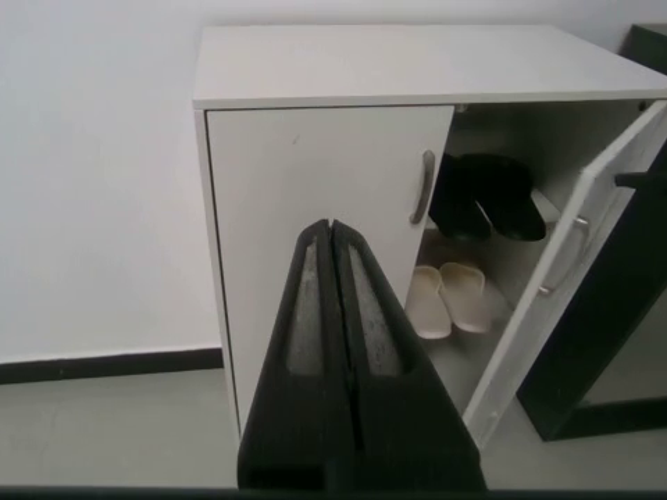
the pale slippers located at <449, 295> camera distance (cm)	71.3
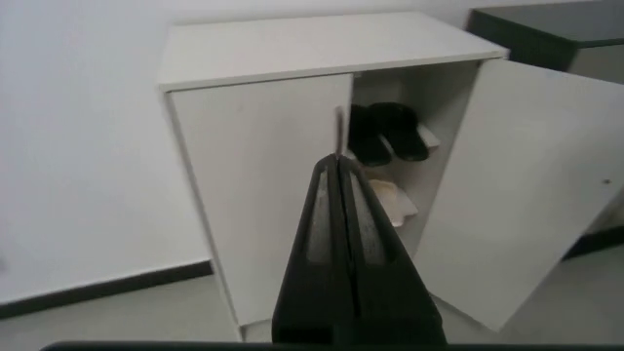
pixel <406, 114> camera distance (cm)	57.5
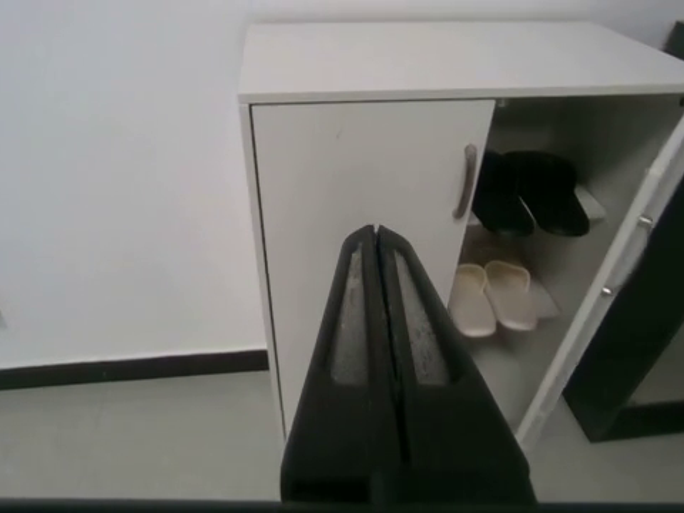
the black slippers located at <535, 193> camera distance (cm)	60.1
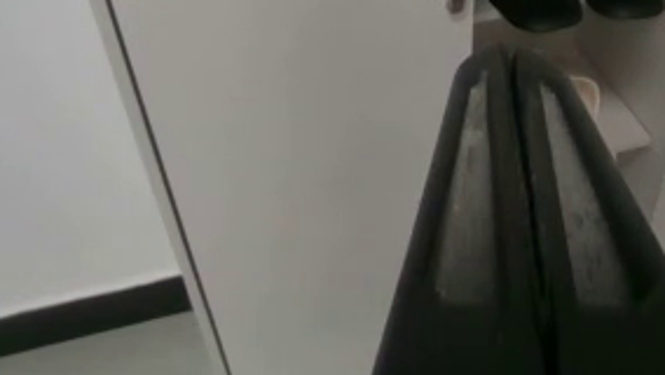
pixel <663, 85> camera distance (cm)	65.9
